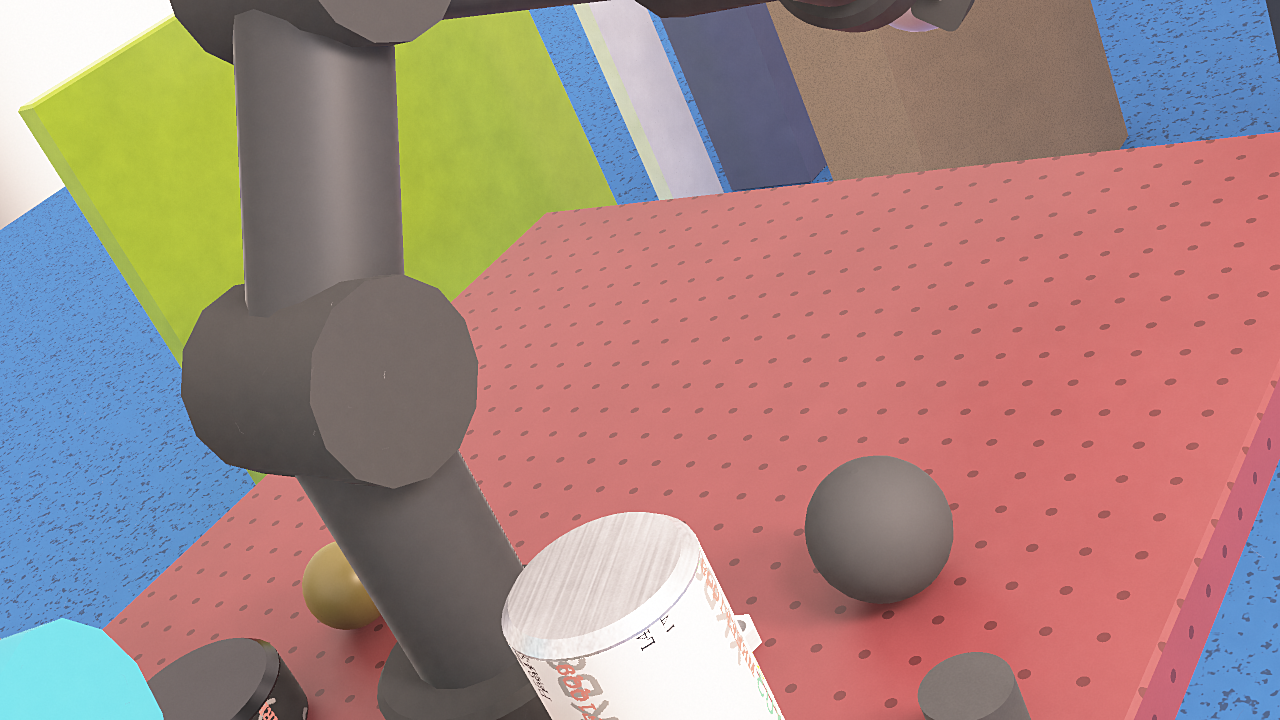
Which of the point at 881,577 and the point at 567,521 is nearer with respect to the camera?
the point at 881,577

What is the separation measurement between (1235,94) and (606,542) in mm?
2102

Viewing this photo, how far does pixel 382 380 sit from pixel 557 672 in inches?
5.34

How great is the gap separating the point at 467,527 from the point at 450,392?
0.057 metres

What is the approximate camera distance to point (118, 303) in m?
3.758

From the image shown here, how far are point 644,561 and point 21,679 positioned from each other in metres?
0.178

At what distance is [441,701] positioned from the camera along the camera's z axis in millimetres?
592

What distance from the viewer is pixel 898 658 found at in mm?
562

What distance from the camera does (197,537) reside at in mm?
2453

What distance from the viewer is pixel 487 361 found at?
36.77 inches

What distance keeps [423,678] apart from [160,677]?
0.527 feet

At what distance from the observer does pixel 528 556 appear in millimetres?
725

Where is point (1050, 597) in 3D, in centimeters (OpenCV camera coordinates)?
(15.1, 8.7, 55.7)

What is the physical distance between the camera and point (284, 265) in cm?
53.1

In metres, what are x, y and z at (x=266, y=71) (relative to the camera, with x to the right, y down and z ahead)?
(-0.130, -0.101, 0.529)

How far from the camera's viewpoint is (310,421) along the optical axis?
0.510 metres

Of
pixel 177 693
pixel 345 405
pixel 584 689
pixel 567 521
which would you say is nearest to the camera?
pixel 584 689

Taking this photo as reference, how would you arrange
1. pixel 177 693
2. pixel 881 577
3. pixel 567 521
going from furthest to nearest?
pixel 567 521 > pixel 177 693 > pixel 881 577

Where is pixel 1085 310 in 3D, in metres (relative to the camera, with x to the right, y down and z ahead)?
(0.209, -0.023, 0.711)

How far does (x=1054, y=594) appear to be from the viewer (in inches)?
21.95

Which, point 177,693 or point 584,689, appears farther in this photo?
point 177,693

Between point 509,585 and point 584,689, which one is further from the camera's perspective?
point 509,585

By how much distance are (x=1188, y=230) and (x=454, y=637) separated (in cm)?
40.7
